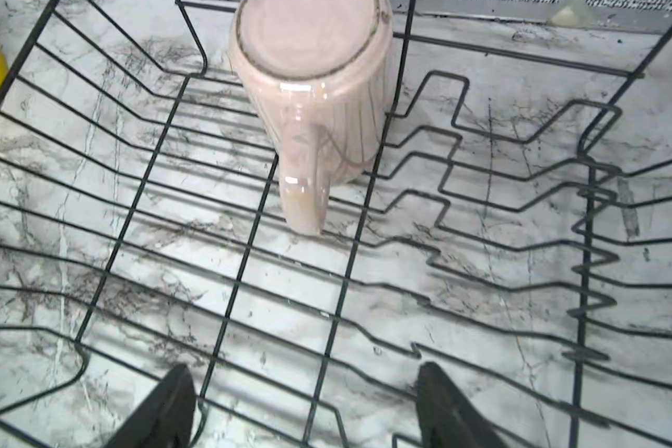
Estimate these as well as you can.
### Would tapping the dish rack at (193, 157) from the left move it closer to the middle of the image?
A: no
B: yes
B: yes

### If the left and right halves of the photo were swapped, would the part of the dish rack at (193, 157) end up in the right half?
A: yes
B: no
A: yes

